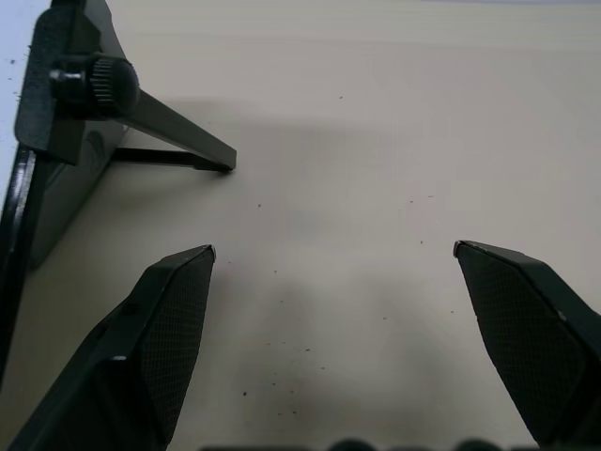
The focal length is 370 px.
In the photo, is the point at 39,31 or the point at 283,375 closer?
the point at 39,31

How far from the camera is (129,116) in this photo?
0.305ft

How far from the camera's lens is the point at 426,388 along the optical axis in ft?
0.358

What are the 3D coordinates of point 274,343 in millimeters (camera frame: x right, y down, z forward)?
(-7, 39, 122)

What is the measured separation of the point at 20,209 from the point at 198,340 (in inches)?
1.98

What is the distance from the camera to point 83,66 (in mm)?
79

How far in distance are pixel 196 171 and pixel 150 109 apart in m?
0.067

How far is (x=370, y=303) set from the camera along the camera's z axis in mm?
129

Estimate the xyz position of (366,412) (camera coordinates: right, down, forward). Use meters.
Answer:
(0.021, 0.055, 0.109)

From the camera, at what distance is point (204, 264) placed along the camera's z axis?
3.73 inches

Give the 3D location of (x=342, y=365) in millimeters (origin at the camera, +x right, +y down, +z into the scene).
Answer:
(15, 45, 118)

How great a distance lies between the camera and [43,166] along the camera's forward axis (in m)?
0.085

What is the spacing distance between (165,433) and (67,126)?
0.069 metres

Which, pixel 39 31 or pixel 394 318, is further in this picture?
pixel 394 318

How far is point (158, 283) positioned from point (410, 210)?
11.2 centimetres

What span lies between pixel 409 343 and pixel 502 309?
0.045m

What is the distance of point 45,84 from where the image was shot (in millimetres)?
79

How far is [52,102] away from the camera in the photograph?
7.9 cm

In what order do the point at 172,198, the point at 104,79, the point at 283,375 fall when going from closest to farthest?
the point at 104,79 < the point at 283,375 < the point at 172,198

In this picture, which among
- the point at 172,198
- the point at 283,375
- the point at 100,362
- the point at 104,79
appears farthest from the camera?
the point at 172,198

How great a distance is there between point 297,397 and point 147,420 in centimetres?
5.7

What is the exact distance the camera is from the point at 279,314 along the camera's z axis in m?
0.128
